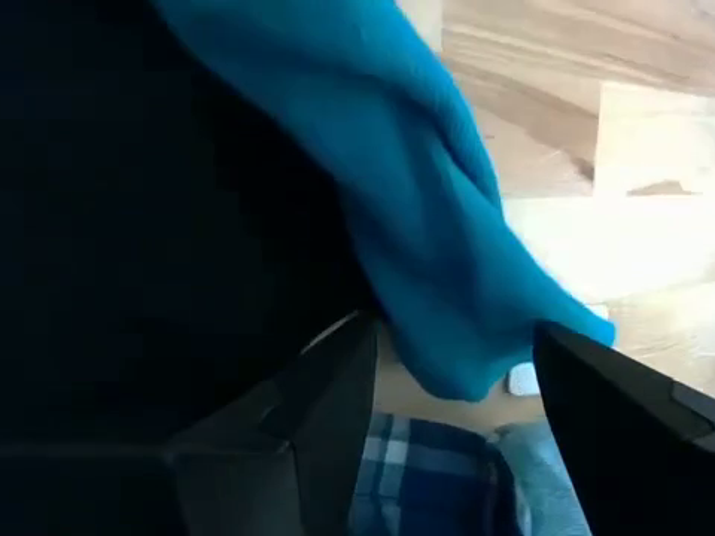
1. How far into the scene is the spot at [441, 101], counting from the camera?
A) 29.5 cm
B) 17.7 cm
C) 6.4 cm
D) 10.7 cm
D
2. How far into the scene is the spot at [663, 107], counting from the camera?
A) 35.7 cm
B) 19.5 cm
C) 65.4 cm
B
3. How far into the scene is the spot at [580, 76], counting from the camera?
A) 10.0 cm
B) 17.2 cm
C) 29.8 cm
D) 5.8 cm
B
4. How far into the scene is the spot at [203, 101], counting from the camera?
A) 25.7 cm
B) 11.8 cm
B
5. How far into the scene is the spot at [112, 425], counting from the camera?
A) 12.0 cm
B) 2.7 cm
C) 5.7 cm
A
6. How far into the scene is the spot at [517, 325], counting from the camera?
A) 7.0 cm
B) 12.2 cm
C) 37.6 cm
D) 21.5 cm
B
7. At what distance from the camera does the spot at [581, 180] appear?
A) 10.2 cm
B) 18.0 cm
B
